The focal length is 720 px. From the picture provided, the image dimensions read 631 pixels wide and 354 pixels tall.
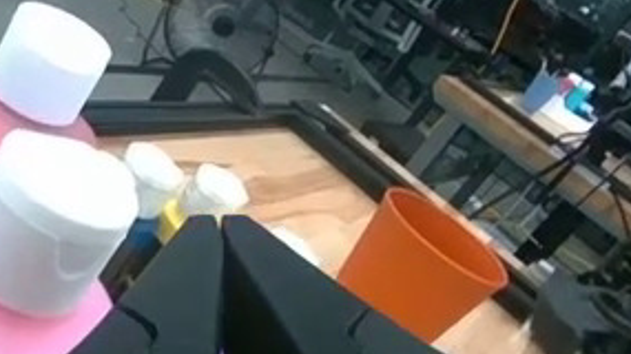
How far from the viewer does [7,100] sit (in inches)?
6.53

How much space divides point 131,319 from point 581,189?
6.347 ft

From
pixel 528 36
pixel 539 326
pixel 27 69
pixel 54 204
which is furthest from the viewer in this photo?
pixel 528 36

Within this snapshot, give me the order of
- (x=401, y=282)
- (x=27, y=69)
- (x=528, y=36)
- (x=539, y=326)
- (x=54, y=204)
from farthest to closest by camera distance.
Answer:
1. (x=528, y=36)
2. (x=539, y=326)
3. (x=401, y=282)
4. (x=27, y=69)
5. (x=54, y=204)

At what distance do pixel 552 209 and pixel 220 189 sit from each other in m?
1.94

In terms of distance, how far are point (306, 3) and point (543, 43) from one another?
140.7cm

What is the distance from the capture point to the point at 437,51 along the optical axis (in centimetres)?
447.5

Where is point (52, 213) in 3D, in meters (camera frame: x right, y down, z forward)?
(-0.041, 0.006, 0.108)

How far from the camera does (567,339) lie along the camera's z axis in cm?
71.1

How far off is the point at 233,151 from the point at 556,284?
1.198 feet

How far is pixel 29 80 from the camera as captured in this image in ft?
0.54

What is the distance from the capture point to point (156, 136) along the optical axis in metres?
0.58

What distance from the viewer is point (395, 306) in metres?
0.43

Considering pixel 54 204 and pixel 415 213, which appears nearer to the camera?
pixel 54 204

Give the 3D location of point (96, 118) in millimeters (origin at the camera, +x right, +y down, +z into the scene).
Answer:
(-164, -43, 520)

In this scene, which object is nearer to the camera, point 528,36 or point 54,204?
point 54,204

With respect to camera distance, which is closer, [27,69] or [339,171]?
[27,69]

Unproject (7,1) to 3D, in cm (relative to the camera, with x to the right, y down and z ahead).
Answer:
(-137.9, -79.0, 299.6)

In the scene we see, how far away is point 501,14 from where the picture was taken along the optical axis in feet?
14.27

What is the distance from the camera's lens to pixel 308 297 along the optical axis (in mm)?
80

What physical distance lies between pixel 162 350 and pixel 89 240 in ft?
0.18

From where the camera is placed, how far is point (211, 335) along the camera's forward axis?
0.07m
